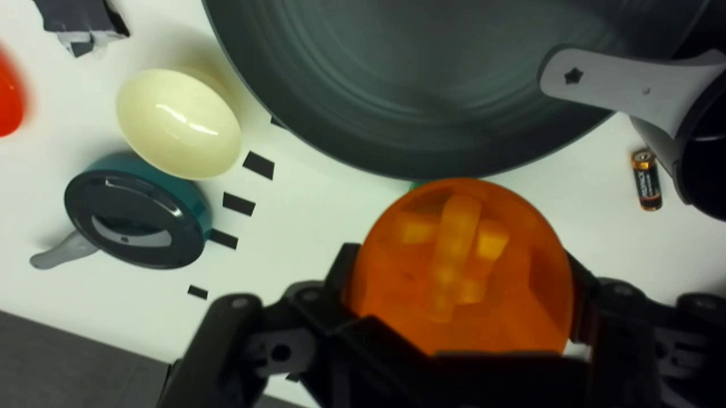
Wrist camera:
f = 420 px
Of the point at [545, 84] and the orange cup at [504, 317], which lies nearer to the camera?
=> the orange cup at [504, 317]
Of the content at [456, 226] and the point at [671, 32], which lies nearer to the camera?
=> the content at [456, 226]
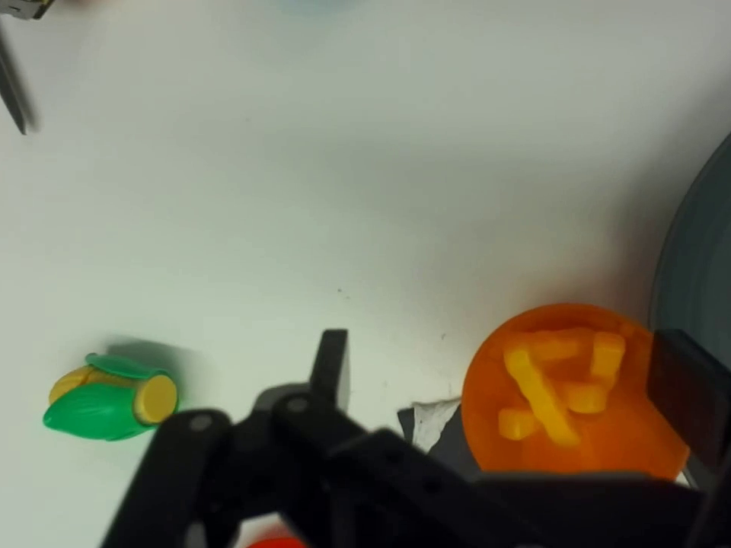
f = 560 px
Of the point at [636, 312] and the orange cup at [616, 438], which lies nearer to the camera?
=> the orange cup at [616, 438]
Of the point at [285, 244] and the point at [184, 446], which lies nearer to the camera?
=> the point at [184, 446]
